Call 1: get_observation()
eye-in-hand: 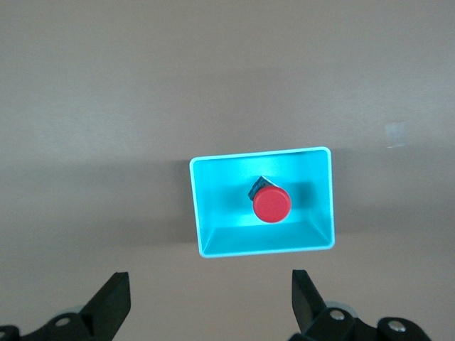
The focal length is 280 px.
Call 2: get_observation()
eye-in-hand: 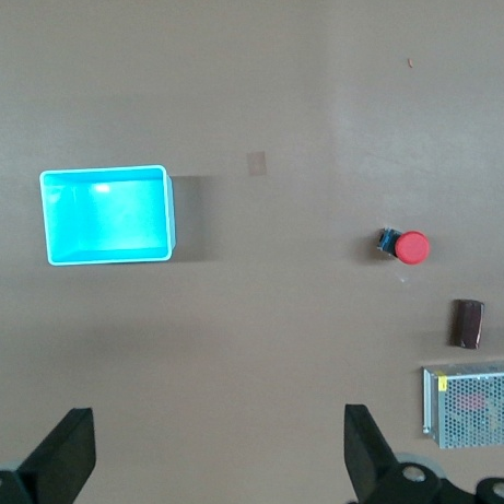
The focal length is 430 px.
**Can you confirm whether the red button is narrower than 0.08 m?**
Yes

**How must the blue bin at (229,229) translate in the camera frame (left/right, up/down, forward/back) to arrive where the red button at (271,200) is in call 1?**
Right 0.041 m, then up 0.047 m, then back 0.091 m

